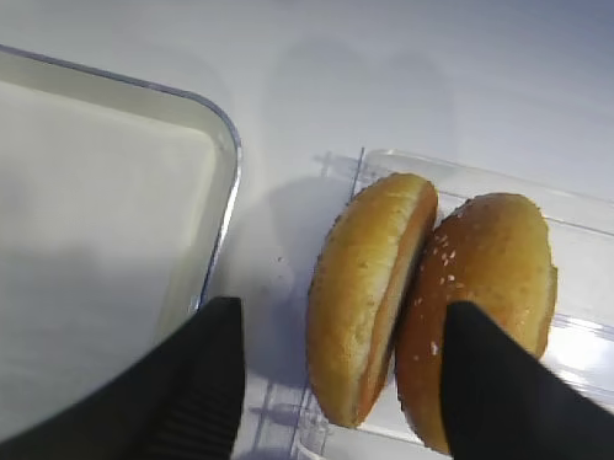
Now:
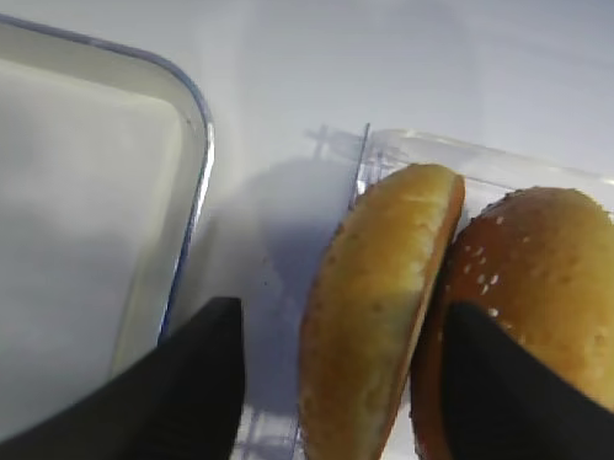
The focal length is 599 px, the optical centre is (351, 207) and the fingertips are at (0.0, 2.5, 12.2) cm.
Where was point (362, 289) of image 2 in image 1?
[353, 254]
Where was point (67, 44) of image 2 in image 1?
[127, 87]
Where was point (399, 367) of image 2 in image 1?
[381, 309]
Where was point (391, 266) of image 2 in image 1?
[374, 238]
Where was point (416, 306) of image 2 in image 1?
[392, 267]
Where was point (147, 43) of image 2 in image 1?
[188, 84]
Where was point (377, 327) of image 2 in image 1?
[363, 280]
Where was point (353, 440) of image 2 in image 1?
[345, 366]
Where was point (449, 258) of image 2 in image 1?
[425, 248]
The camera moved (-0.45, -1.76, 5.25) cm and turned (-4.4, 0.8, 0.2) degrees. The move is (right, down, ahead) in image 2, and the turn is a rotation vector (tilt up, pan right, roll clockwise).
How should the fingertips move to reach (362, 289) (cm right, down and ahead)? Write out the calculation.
Match in image 1: (353, 254)
Lens distortion: small
Corrected for the turn = (353, 254) rotated by (4.4, -0.8, -0.2) degrees = (345, 208)
Parallax in y = 208 - 289 = -81 px
Pixels from centre = 208 - 207 = 1 px
Depth = (focal length * move down - pixels from centre * move ahead) / parallax = (599 * (-1.76) - 1 * 5.25) / (-81) = (-1054.24 - 5.25) / (-81) = -1059.49 / (-81) = 13.1 cm
Right of the camera = (x - centre x) * depth / focal length = (362 - 351) * 13.1 / 599 = 0.2 cm
Down from the camera = (y - centre y) * depth / focal length = (289 - 207) * 13.1 / 599 = 1.8 cm
Offset = (right, down, depth) - fingertips = (0.2, 1.8, 13.1) - (0.0, 2.5, 12.2) = (0.2, -0.7, 0.9) cm
Would the fingertips close on that exact spot? maybe
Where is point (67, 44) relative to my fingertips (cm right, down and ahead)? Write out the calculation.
Match in image 1: (127, 87)
Lens distortion: small
Corrected for the turn = (127, 87) rotated by (4.4, -0.8, -0.2) degrees = (113, 38)
Parallax in x = 113 - 67 = 46 px
Pixels from centre = 113 - 351 = -238 px
Depth = (focal length * move right - pixels from centre * move ahead) / parallax = (599 * (-0.45) - (-238) * 5.25) / 46 = (-269.55 - (-1249.5)) / 46 = 979.95 / 46 = 21.3 cm
Right of the camera = (x - centre x) * depth / focal length = (67 - 351) * 21.3 / 599 = -10.1 cm
Down from the camera = (y - centre y) * depth / focal length = (44 - 207) * 21.3 / 599 = -5.8 cm
Offset = (right, down, depth) - fingertips = (-10.1, -5.8, 21.3) - (0.0, 2.5, 12.2) = (-10.1, -8.3, 9.1) cm
Would the fingertips close on that exact spot? no
